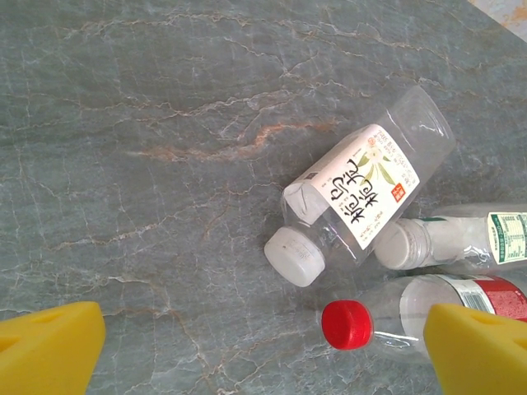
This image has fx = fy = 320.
Question: To make the white label at (362,189)'s bounding box enclose the red label at (469,299) as well, do you extend it on the right or left side?
Answer: right

Question: If the green-and-white label at (510,237) tows the red cap at (346,325) behind it, which way is the pair heading in the image, left or right?
Answer: right

Question: If the arms must not cross, with one working from the image's left and the other from its right, which object goes to the right arm, the white label at (362,189) or the green-and-white label at (510,237)?
Answer: the green-and-white label

Question: Suppose a gust pushed the red cap at (346,325) rightward in the camera's view. Would that bring it nearer to the red label at (469,299) side to side?
Answer: yes

